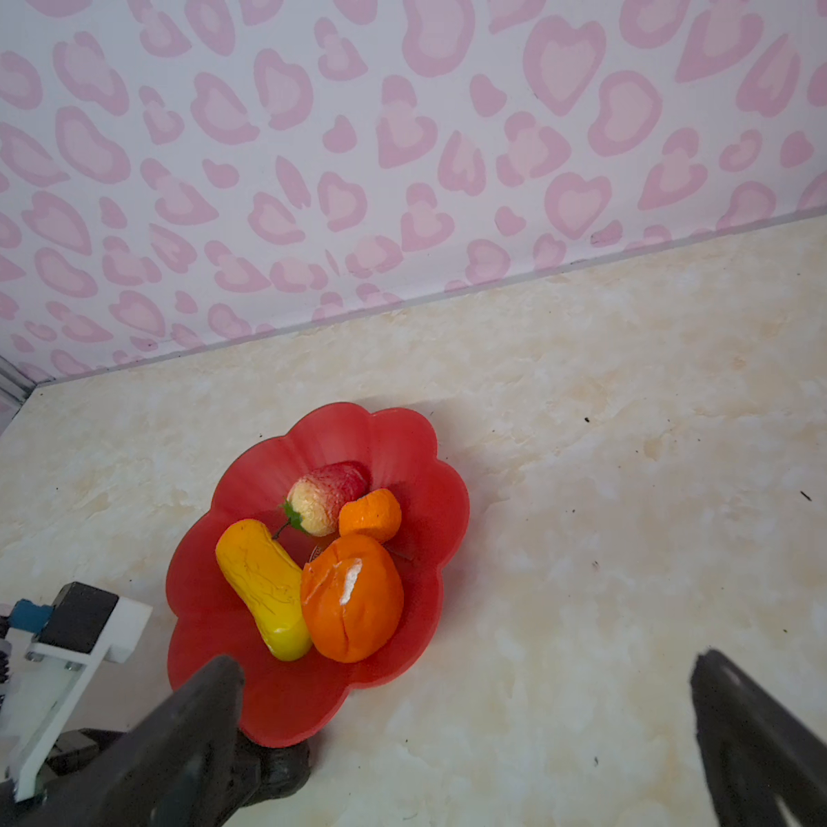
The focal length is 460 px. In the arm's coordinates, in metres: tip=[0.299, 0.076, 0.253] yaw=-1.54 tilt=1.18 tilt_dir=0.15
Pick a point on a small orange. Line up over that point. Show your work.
Small orange: at (371, 515)
Going straight down, the gripper lands at: (573, 775)
Error right in the picture: about -0.128 m
Error up in the picture: about 0.157 m
Picture right, in the arm's axes = (cos(yaw), sin(yaw)) = (cos(-1.54), sin(-1.54)) = (0.031, -1.000)
Picture up, in the arm's axes = (-sin(yaw), cos(yaw)) = (1.000, 0.031)
Move = error right * picture right + error up * picture up = -0.128 * (0.031, -1.000) + 0.157 * (1.000, 0.031) = (0.153, 0.133) m
Goal = tip + move = (0.299, 0.076) + (0.153, 0.133) = (0.452, 0.209) m
Length of the move = sqrt(0.153^2 + 0.133^2) = 0.203 m
Lined up before moving (within 0.02 m)? 0.203 >= 0.02, so no
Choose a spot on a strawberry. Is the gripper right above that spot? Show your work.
Strawberry: at (335, 484)
Going straight down, the gripper lands at: (573, 775)
Error right in the picture: about -0.172 m
Error up in the picture: about 0.196 m
Picture right, in the arm's axes = (cos(yaw), sin(yaw)) = (cos(-1.54), sin(-1.54)) = (0.031, -1.000)
Picture up, in the arm's axes = (-sin(yaw), cos(yaw)) = (1.000, 0.031)
Move = error right * picture right + error up * picture up = -0.172 * (0.031, -1.000) + 0.196 * (1.000, 0.031) = (0.191, 0.178) m
Goal = tip + move = (0.299, 0.076) + (0.191, 0.178) = (0.490, 0.254) m
Length of the move = sqrt(0.191^2 + 0.178^2) = 0.261 m
Lined up (within 0.02 m)? 0.261 >= 0.02, so no
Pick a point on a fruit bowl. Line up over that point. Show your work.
Fruit bowl: at (293, 699)
Going straight down, the gripper lands at: (573, 775)
Error right in the picture: about -0.175 m
Error up in the picture: about 0.040 m
Picture right, in the arm's axes = (cos(yaw), sin(yaw)) = (cos(-1.54), sin(-1.54)) = (0.031, -1.000)
Picture up, in the arm's axes = (-sin(yaw), cos(yaw)) = (1.000, 0.031)
Move = error right * picture right + error up * picture up = -0.175 * (0.031, -1.000) + 0.040 * (1.000, 0.031) = (0.035, 0.176) m
Goal = tip + move = (0.299, 0.076) + (0.035, 0.176) = (0.334, 0.252) m
Length of the move = sqrt(0.035^2 + 0.176^2) = 0.179 m
Lined up before moving (within 0.02 m)? 0.179 >= 0.02, so no
